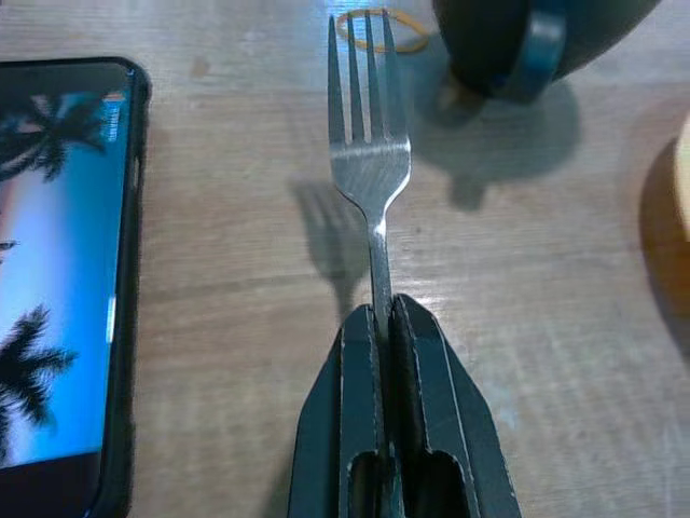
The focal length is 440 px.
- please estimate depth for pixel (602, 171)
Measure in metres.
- Depth: 0.181 m.
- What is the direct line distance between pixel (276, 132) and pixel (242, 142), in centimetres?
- 1.5 cm or so.
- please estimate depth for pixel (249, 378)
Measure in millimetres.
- Approximately 137 mm.
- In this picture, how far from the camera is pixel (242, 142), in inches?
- Its depth is about 7.0 in.
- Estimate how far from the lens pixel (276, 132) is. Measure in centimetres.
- Depth: 18.2 cm.
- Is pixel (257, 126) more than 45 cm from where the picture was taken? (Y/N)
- N.
